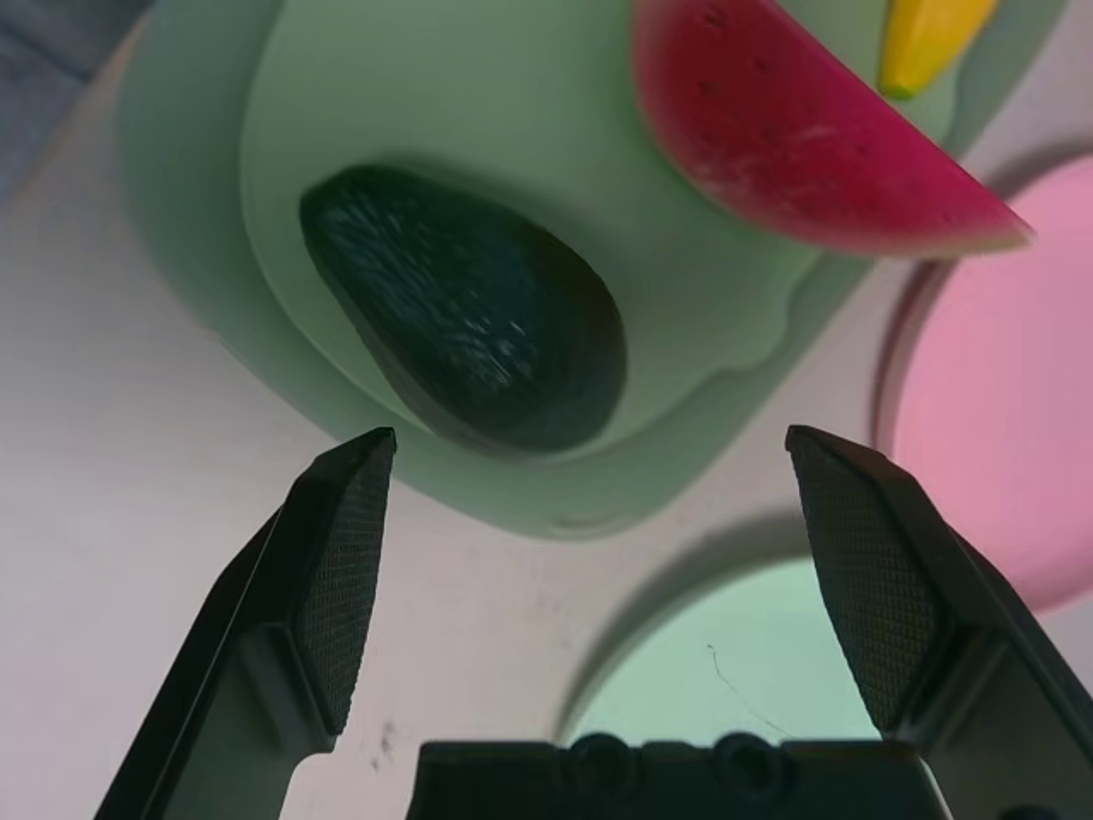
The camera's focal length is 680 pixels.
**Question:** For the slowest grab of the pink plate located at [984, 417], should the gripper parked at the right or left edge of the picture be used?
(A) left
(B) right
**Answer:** A

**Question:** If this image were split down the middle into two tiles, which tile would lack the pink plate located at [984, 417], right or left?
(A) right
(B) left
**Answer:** B

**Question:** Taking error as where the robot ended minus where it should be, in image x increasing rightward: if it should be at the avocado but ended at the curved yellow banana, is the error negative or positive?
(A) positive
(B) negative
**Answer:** A

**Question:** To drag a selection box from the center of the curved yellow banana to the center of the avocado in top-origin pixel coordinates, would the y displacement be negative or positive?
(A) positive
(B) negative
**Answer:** A

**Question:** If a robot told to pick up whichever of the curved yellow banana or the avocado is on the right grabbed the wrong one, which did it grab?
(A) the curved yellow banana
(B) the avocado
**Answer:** B

